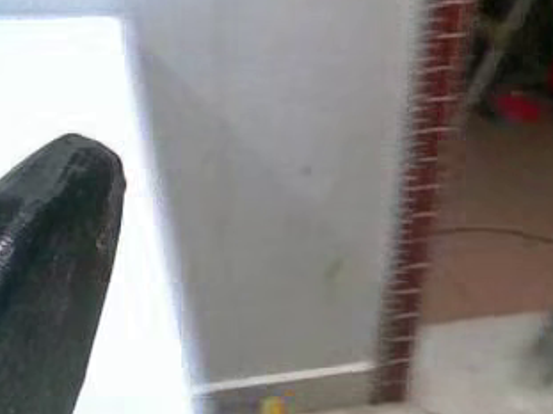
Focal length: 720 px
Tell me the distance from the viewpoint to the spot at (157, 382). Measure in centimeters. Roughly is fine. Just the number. 32
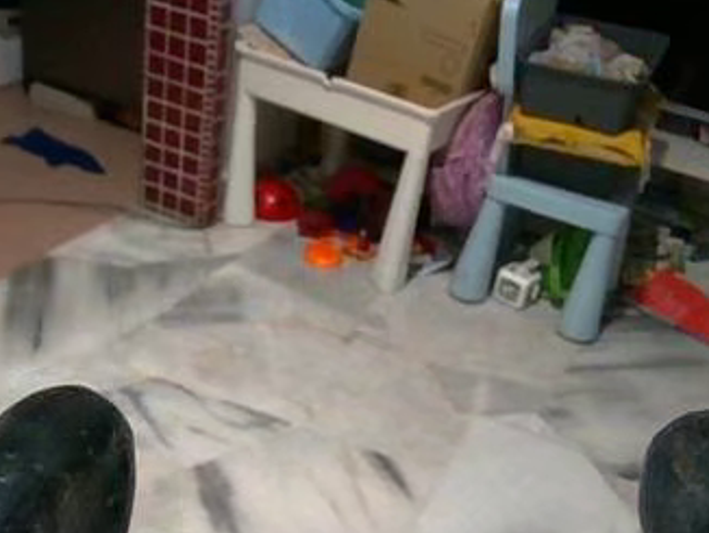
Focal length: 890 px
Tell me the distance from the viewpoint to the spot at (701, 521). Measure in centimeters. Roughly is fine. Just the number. 9
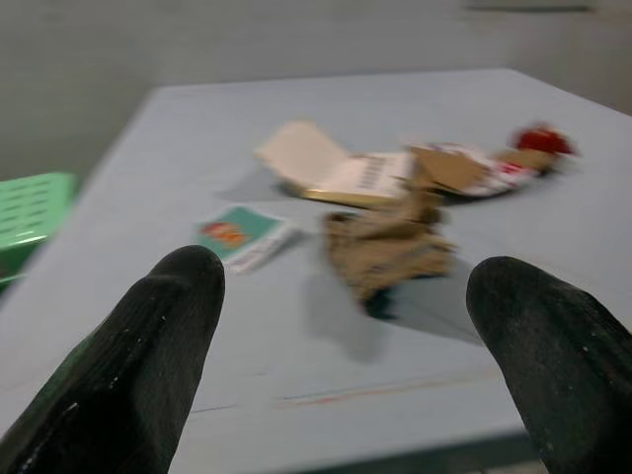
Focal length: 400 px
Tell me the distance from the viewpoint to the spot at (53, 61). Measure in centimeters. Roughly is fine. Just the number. 82
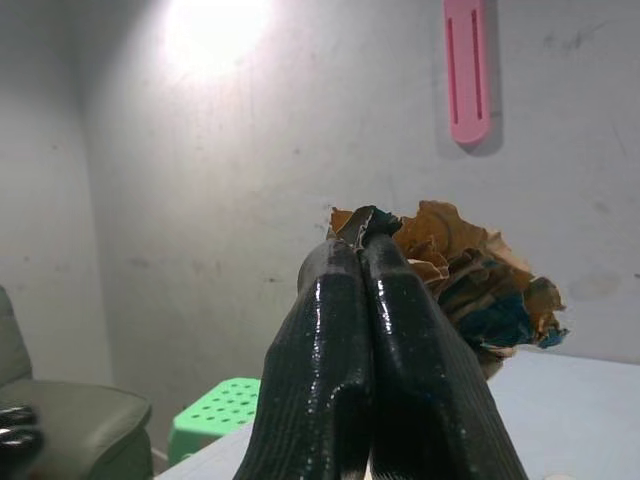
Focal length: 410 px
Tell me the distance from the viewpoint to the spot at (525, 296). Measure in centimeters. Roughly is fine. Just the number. 12
